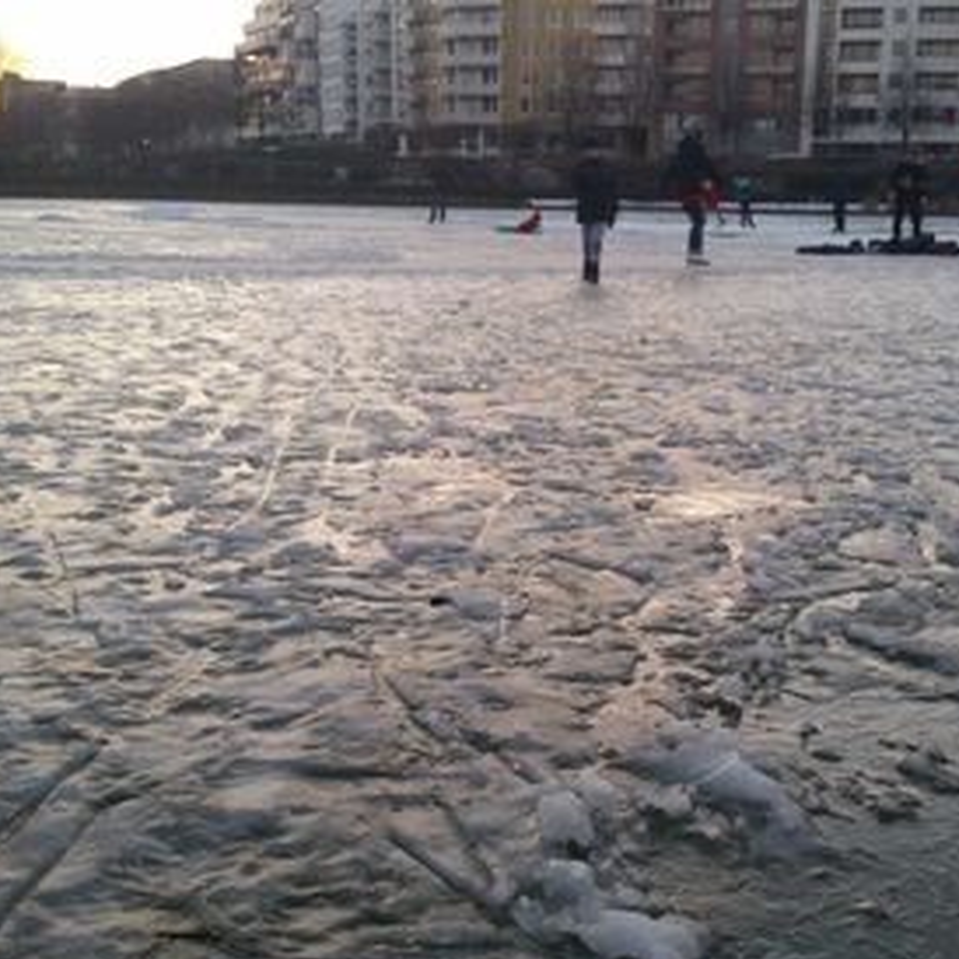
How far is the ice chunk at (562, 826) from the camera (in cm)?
257.6
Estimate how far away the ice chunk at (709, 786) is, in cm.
277.3
